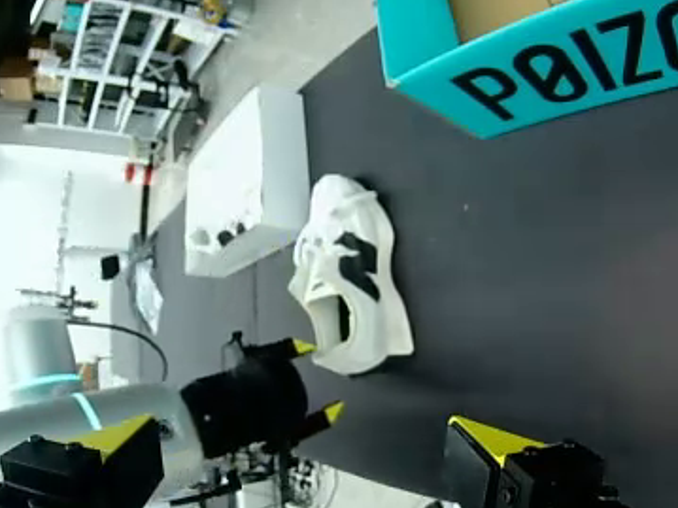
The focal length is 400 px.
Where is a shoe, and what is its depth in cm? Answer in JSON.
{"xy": [342, 282], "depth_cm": 47.8}
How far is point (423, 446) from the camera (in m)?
0.460
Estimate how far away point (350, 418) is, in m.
0.577
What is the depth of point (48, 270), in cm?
413.9
